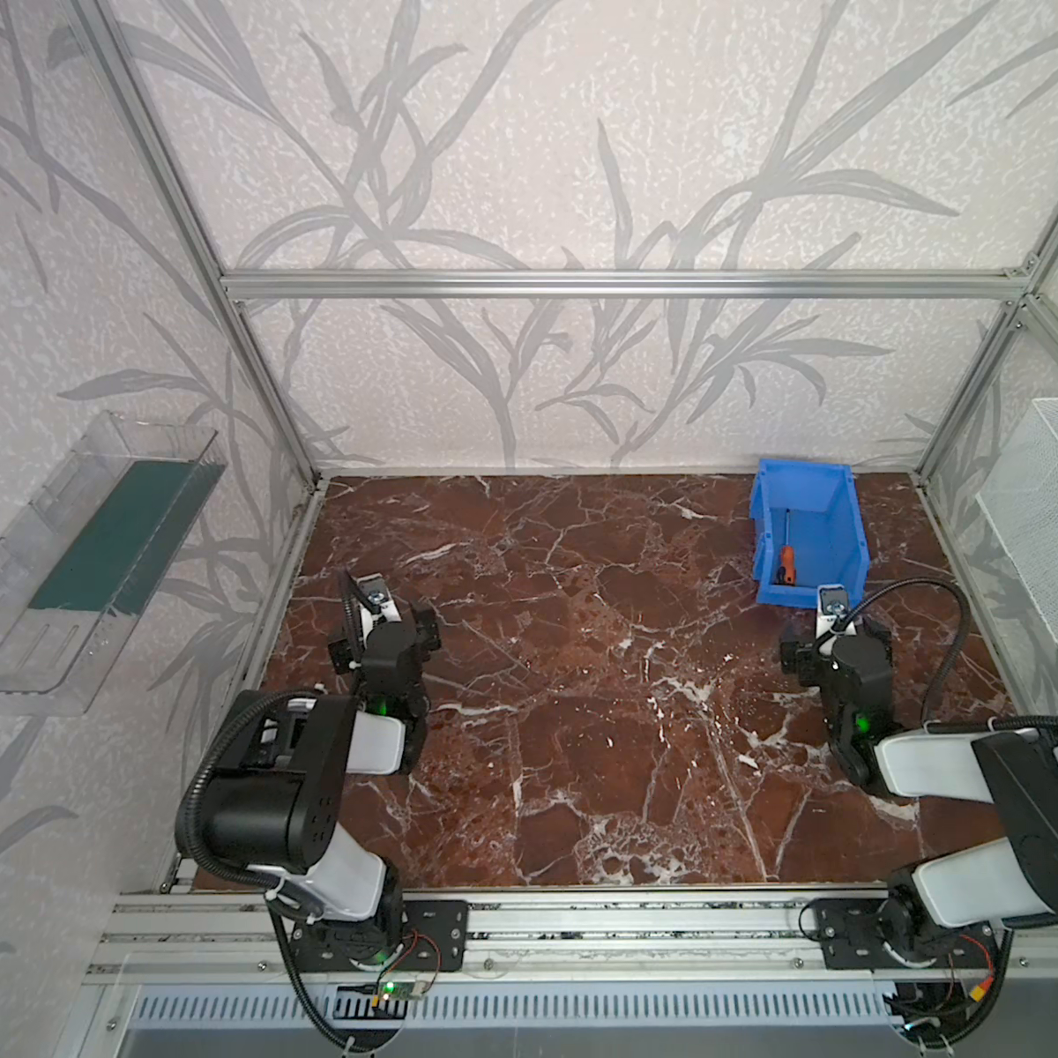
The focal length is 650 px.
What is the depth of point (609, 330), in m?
1.053
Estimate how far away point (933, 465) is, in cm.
123.9
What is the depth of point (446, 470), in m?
1.265
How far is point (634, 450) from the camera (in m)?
1.248
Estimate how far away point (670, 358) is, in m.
1.095
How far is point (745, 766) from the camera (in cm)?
88.8
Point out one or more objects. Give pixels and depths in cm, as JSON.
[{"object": "aluminium frame crossbar", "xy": [1004, 285], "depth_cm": 96.0}]
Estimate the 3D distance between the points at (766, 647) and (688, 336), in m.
0.516
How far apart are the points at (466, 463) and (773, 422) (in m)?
0.590
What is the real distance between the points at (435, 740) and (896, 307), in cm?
96.0
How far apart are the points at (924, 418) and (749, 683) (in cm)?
61.7
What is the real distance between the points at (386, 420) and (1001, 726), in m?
1.030
